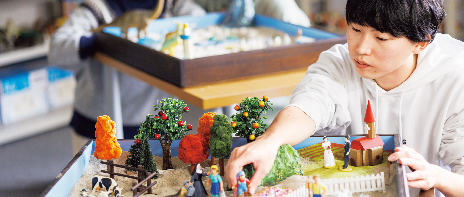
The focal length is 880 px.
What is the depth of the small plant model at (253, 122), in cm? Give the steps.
Edge pixels: (249, 97), (249, 142)
Physical size ≈ 9.5 cm
Size in the image = 142 - 97 = 45 px
Distance from the camera = focal length × physical size / size in the image = 880 × 9.5 / 45 = 185.8 cm
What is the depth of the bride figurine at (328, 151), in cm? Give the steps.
Edge pixels: (325, 136), (328, 168)
Physical size ≈ 6.7 cm
Size in the image = √((328 - 325)² + (168 - 136)²) = 32 px
Distance from the camera = focal length × physical size / size in the image = 880 × 6.7 / 32 = 184.2 cm
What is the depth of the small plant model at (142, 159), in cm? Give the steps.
Edge pixels: (142, 137), (156, 178)
Physical size ≈ 9.1 cm
Size in the image = √((156 - 142)² + (178 - 137)²) = 43 px
Distance from the camera = focal length × physical size / size in the image = 880 × 9.1 / 43 = 186.2 cm
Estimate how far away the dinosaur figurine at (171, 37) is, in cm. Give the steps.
Edge pixels: (179, 23), (168, 55)
Physical size ≈ 11.1 cm
Size in the image = √((179 - 168)² + (55 - 23)²) = 34 px
Distance from the camera = focal length × physical size / size in the image = 880 × 11.1 / 34 = 287.3 cm
